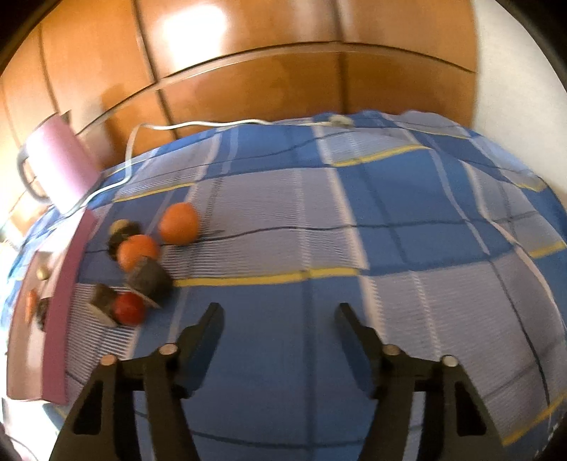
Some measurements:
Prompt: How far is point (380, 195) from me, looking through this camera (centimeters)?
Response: 19.8 cm

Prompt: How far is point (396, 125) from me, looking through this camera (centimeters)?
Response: 32.0 cm

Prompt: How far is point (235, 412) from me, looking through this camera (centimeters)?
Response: 9.3 cm

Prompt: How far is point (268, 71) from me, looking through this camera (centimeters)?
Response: 32.7 cm

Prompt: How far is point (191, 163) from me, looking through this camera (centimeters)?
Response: 31.5 cm

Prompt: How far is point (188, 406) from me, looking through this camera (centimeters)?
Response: 9.6 cm

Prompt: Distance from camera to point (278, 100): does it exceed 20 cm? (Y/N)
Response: Y

